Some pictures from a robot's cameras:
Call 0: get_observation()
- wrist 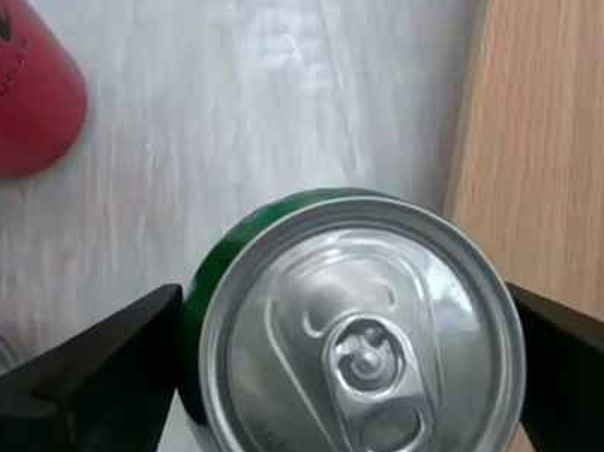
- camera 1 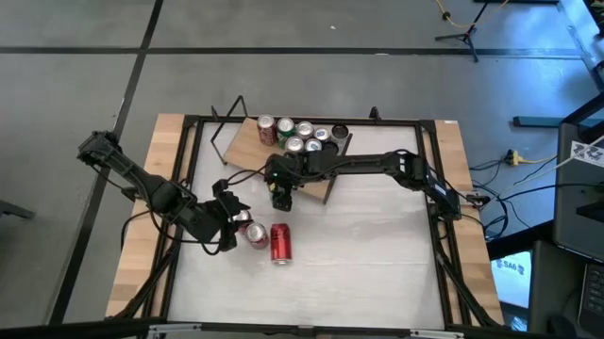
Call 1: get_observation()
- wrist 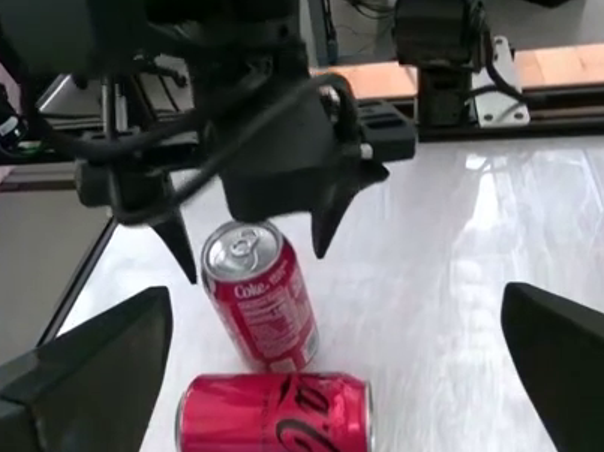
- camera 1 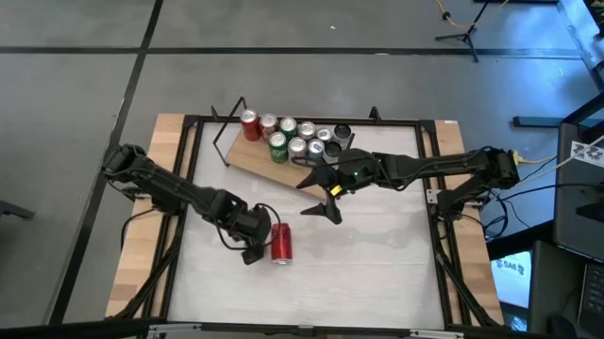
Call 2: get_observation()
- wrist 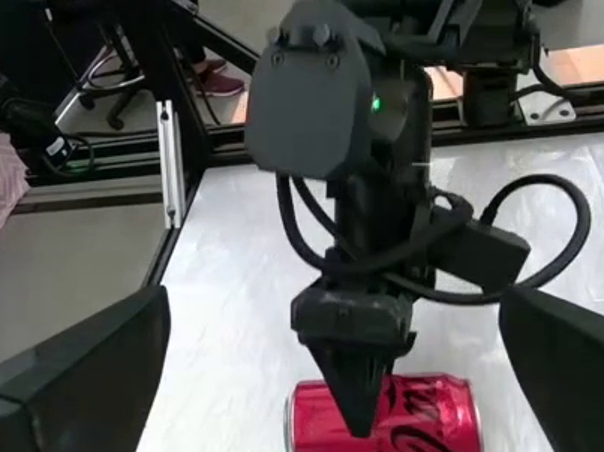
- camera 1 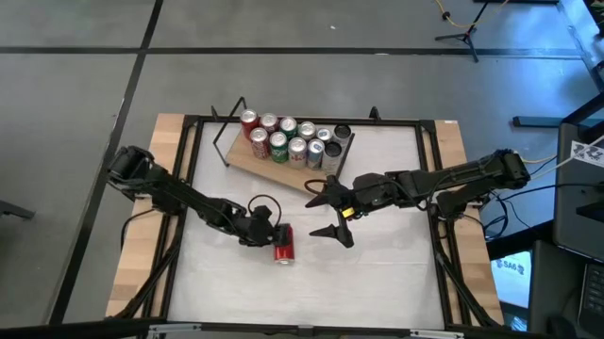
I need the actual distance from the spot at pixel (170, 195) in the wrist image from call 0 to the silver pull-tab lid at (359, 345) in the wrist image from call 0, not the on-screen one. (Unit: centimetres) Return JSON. {"result_cm": 14.4}
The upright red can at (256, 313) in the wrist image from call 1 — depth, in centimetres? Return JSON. {"result_cm": 30.1}
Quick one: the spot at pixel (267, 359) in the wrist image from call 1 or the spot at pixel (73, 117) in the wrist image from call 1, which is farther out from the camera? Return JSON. {"result": "spot at pixel (73, 117) in the wrist image from call 1"}
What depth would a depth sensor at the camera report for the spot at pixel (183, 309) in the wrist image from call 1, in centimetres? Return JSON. {"result_cm": 44.7}
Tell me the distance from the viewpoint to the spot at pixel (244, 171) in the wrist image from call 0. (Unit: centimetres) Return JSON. {"result_cm": 20.7}
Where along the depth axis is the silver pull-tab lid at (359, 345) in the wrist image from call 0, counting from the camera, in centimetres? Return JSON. {"result_cm": 8.0}
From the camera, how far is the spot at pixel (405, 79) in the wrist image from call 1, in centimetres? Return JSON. {"result_cm": 63.4}
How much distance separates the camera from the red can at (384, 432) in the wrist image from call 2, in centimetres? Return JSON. {"result_cm": 30.8}
